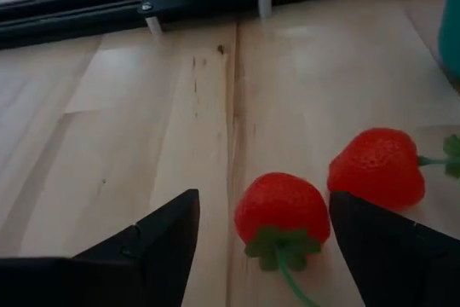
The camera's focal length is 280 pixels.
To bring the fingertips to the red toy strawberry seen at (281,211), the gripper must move 0.6 cm to the right, 0.2 cm down and 0.3 cm back.
